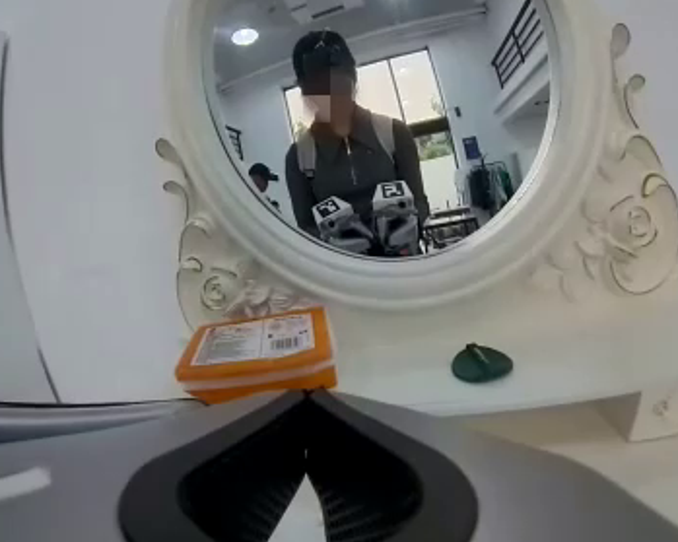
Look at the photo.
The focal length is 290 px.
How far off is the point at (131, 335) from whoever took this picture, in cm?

roughly 46.5 cm

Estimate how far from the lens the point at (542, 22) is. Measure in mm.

roughly 248 mm

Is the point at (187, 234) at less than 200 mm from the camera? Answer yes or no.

no

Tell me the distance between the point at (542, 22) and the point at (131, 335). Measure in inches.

roughly 31.2 in

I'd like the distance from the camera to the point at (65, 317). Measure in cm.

roughly 53.5 cm

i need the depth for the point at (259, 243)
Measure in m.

roughly 0.337 m

